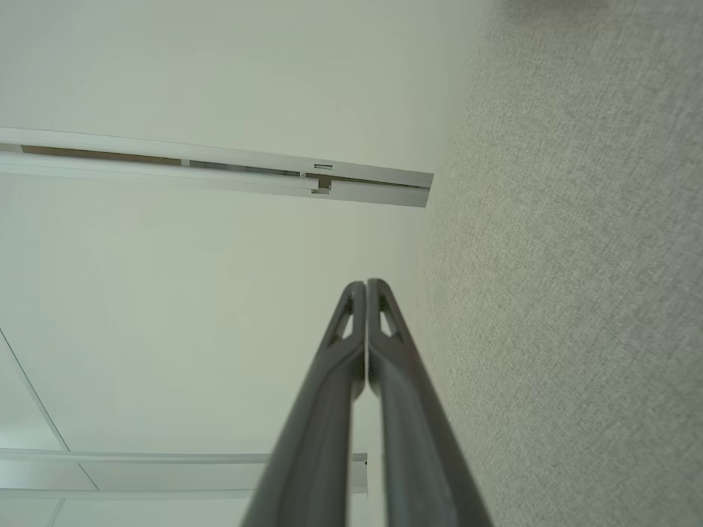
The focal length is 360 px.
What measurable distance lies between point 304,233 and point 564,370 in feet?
2.113

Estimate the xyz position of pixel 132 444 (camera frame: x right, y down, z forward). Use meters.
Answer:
(-0.675, 0.560, 1.111)

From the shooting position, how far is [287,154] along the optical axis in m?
0.691

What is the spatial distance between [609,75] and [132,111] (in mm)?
712

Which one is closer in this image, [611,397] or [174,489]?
[611,397]

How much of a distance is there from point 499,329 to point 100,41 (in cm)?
72.7

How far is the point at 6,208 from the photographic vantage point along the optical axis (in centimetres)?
68.7

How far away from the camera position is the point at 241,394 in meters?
1.035

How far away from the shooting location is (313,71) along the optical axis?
0.618 m

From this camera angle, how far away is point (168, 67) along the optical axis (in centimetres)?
60.2

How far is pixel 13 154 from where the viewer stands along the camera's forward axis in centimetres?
64.4

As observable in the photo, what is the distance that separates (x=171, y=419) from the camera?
3.478 feet

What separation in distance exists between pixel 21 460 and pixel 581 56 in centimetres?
166.5

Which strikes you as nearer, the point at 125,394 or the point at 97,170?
the point at 97,170

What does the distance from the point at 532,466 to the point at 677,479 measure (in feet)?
0.268

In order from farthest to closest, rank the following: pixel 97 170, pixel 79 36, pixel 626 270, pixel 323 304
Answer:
pixel 323 304 > pixel 97 170 > pixel 79 36 > pixel 626 270

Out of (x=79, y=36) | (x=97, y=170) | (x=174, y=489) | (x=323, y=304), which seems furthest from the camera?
(x=174, y=489)

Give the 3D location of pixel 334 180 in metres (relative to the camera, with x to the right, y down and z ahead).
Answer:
(-0.033, -0.167, 0.730)

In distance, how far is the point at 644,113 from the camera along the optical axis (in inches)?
5.73

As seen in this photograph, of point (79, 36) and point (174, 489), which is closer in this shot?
point (79, 36)

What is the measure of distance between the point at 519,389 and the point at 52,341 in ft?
3.467

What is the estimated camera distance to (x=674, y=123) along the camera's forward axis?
13.3cm

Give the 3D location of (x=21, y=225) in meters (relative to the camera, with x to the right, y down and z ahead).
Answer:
(-0.655, -0.076, 0.708)
